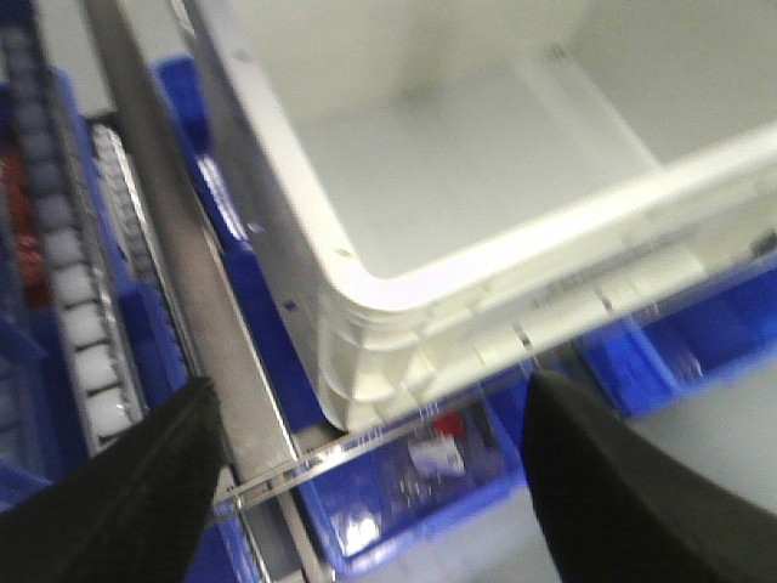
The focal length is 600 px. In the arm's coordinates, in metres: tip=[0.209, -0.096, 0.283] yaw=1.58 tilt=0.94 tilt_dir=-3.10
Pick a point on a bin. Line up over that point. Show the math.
Bin: pixel (485, 182)
Where the gripper would land: (379, 571)
Offset right in the picture ≈ 0.094 m
Offset up in the picture ≈ 0.299 m
Picture right, in the arm's axes = (cos(yaw), sin(yaw)) = (cos(1.58), sin(1.58)) = (-0.009, 1.000)
Picture up, in the arm's axes = (-sin(yaw), cos(yaw)) = (-1.000, -0.009)
Move = offset right × picture right + offset up × picture up = 0.094 × (-0.009, 1.000) + 0.299 × (-1.000, -0.009) = (-0.300, 0.091) m
New position = tip + move = (0.209, -0.096) + (-0.300, 0.091) = (-0.091, -0.005) m
Length of the move = √((-0.300)² + 0.091²) = 0.313 m
Lined up already (within 0.02 m)? 0.313 ≥ 0.02, so no
